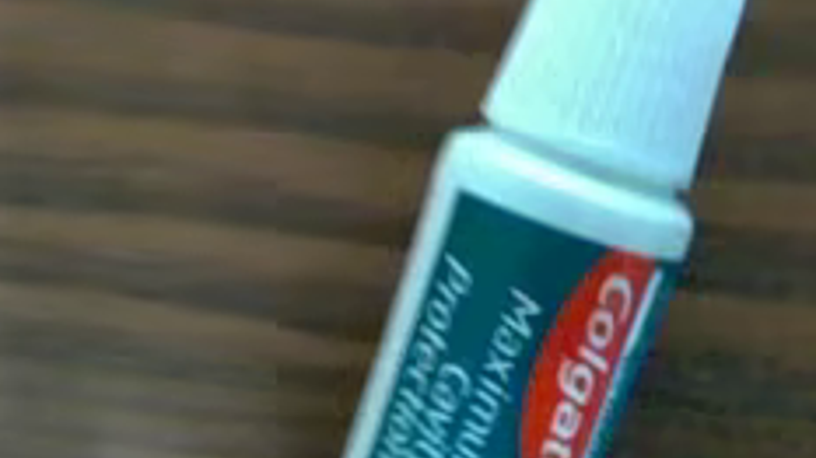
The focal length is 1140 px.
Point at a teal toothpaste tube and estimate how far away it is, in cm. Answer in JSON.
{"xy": [551, 232], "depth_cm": 8.8}
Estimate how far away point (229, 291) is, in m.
0.115
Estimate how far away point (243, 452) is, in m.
0.117
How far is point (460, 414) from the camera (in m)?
0.091
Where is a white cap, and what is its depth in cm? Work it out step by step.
Pixel: (614, 64)
Endpoints: (526, 11), (716, 84)
Size in the image = √((716 − 526)² + (84 − 11)²) = 204 px
True size ≈ 1.6 cm
Depth = focal length × true size ÷ size in the image = 1140 × 1.6 ÷ 204 = 8.9 cm
